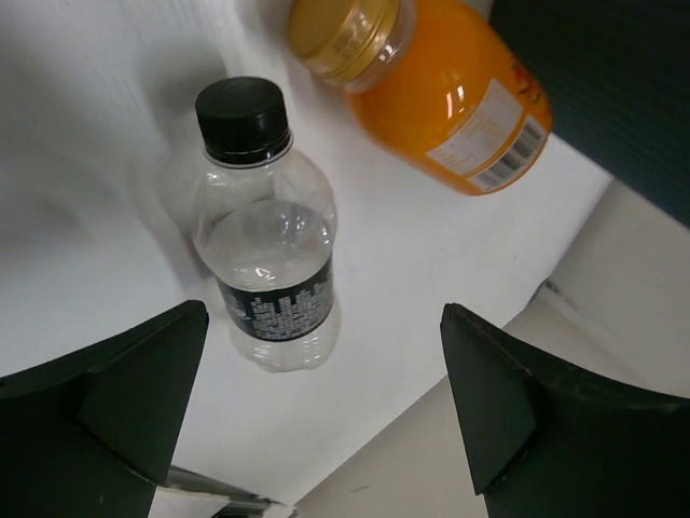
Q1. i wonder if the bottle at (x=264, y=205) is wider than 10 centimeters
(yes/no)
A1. No.

